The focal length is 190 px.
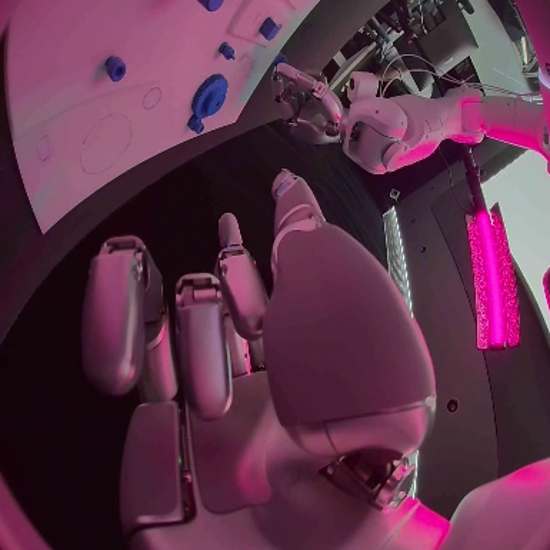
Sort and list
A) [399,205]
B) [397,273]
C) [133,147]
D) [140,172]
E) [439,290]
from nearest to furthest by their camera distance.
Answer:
[133,147]
[140,172]
[439,290]
[397,273]
[399,205]

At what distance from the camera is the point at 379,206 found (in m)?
2.940

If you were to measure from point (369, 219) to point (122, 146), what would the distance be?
2691 mm

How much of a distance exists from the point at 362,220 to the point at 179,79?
2325 millimetres

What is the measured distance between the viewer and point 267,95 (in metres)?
0.418

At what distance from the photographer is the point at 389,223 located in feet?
9.150

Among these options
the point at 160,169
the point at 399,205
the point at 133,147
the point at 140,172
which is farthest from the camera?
the point at 399,205

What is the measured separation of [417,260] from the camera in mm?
2009

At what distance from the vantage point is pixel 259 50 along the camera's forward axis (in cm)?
22.1

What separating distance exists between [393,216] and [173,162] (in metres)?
3.327

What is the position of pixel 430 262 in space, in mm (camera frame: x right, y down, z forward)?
(1847, -91, 1826)

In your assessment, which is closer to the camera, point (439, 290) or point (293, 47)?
point (293, 47)

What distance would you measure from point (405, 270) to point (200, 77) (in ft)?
8.665

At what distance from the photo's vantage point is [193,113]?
235mm

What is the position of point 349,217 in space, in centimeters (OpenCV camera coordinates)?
(76.8, -46.8, 185.5)

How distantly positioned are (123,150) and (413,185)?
3.531m

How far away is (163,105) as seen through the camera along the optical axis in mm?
170

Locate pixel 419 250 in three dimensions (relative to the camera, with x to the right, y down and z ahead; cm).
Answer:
(185.6, -22.2, 204.2)

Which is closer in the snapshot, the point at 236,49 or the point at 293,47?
the point at 236,49

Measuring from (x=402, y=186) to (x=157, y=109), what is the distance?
11.333 feet

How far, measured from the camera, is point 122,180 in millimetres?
211

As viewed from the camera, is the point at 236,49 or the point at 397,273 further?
the point at 397,273

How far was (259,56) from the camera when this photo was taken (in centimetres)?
23.5
